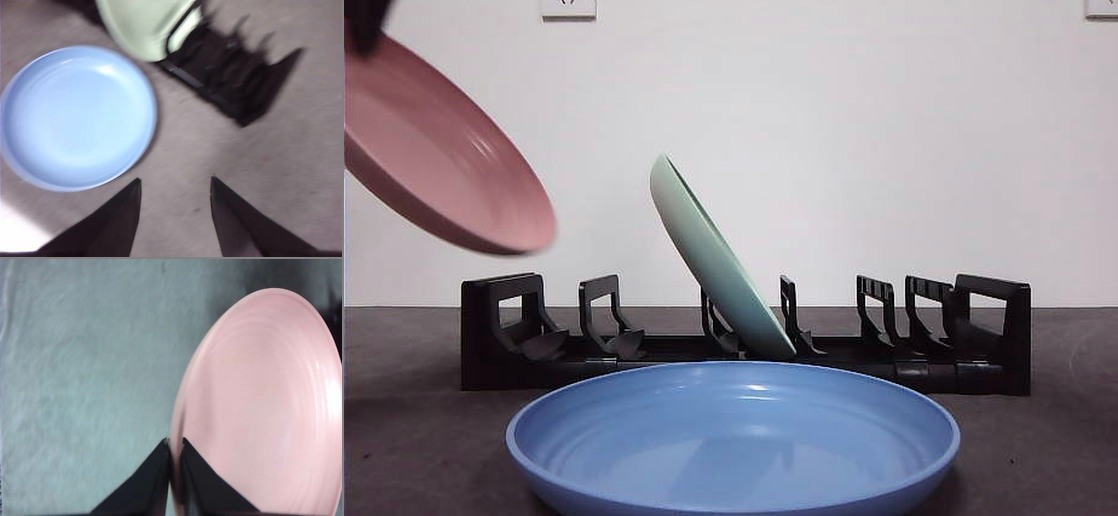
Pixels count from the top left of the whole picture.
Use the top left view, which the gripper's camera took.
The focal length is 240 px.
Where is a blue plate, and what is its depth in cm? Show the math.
Location: (77, 115)
Edges: (78, 46), (78, 191)
Apparent size = 191 - 46 = 145 px
Physical size ≈ 20.2 cm
Distance = focal length · physical size / apparent size = 240 · 20.2 / 145 = 33.4 cm
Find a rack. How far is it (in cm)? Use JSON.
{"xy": [230, 80], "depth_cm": 38.9}
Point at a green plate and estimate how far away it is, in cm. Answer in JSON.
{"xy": [144, 24], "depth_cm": 35.2}
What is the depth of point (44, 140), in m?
0.331
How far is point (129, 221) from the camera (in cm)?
9.9
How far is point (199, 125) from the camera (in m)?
0.375
